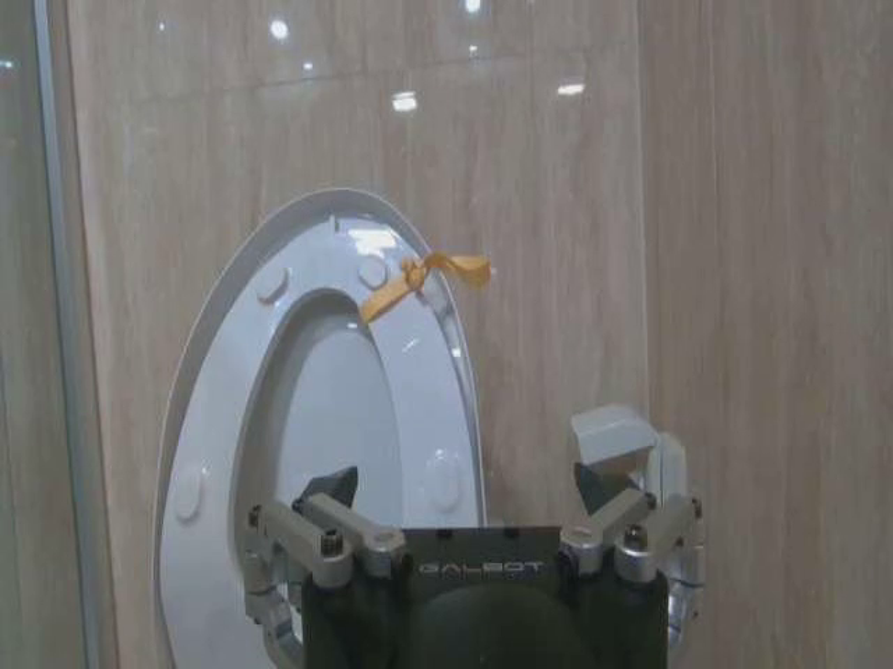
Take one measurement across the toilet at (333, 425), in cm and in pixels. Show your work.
True size ≈ 36.2 cm
Edge pixels: (162, 440), (476, 413)
Apparent size = √((476 − 162)² + (440 − 413)²) = 315 px
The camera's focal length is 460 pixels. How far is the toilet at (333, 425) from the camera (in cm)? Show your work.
Depth = focal length × true size ÷ apparent size = 460 × 36.2 ÷ 315 = 52.9 cm
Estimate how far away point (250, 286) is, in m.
0.560
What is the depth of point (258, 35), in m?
0.839
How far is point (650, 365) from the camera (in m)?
0.757
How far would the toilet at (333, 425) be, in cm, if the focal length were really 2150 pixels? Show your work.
Depth = focal length × true size ÷ apparent size = 2150 × 36.2 ÷ 315 = 247.1 cm
